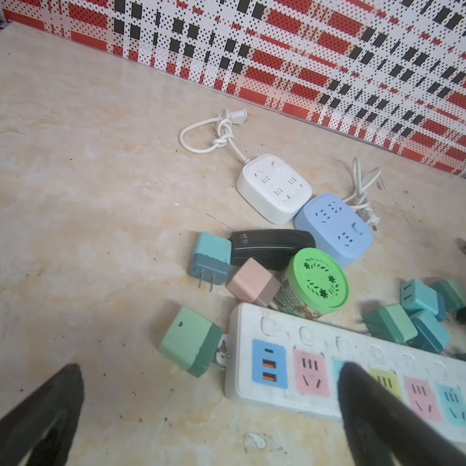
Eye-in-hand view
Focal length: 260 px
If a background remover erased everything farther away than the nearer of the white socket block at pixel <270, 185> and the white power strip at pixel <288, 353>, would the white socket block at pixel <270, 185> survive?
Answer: no
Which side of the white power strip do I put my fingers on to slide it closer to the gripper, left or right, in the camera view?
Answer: right
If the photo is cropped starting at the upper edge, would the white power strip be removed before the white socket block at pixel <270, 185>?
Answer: no
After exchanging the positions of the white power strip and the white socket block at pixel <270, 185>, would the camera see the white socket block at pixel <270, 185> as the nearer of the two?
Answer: yes
